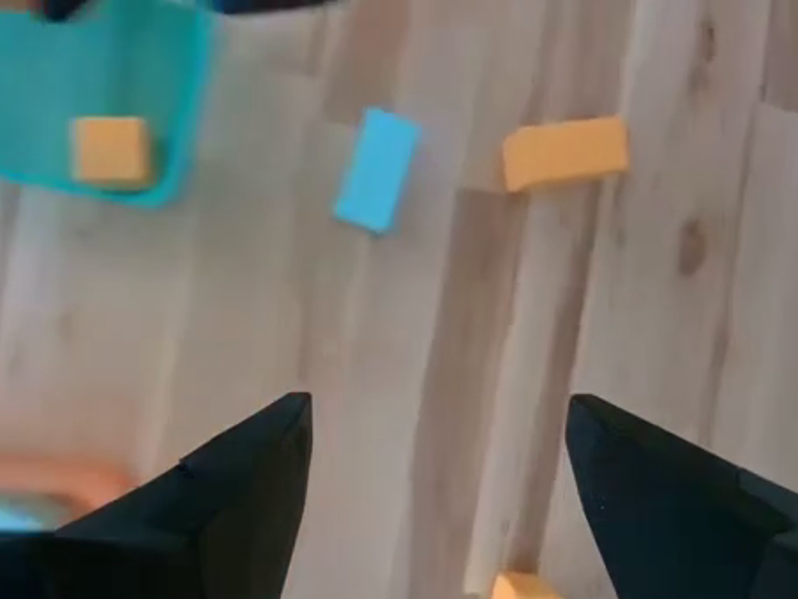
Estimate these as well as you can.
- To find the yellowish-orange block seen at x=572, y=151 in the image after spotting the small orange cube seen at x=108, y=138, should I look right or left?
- right
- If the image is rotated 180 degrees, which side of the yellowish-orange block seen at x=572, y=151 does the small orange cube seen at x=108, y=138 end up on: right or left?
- right
